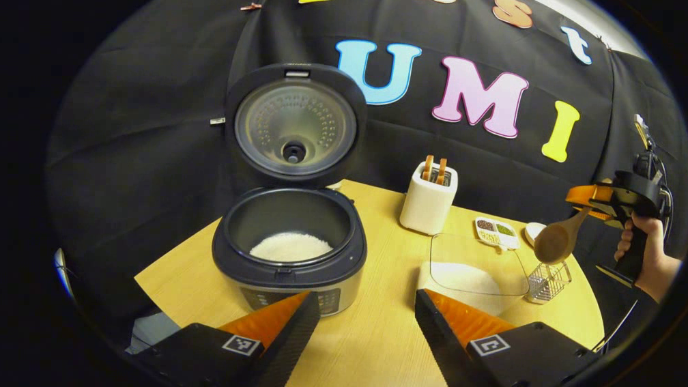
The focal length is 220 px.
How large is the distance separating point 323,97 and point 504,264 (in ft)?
1.760

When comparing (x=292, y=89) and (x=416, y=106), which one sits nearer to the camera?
(x=292, y=89)

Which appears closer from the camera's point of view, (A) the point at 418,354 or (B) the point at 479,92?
(A) the point at 418,354

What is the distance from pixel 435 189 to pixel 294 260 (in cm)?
36.8

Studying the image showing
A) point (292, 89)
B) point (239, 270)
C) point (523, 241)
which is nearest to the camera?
point (239, 270)

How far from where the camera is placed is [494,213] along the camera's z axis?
753 millimetres

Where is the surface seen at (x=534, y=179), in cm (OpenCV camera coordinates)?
(76.6, -6.9, 63.3)

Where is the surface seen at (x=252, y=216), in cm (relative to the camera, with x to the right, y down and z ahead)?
(-16.3, 4.6, 36.4)

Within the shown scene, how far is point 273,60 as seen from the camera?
754 millimetres

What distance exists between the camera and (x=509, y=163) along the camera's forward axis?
0.657 metres

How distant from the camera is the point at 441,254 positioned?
0.429m

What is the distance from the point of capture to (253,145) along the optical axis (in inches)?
13.76

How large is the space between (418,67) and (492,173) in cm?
53.8

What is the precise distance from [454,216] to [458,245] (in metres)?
0.280

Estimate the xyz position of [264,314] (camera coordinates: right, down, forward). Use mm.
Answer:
(-49, 80, 104)

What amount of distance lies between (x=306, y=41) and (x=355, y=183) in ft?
2.402

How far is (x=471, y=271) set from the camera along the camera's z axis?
0.389 m

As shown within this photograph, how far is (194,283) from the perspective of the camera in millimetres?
319

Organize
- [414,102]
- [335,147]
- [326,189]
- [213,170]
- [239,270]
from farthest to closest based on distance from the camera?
[213,170]
[414,102]
[326,189]
[335,147]
[239,270]

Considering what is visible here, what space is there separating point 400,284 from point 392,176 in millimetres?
536

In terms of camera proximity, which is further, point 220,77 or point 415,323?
point 220,77

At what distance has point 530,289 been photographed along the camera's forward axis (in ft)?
1.030

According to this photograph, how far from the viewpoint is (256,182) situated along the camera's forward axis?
0.398 metres
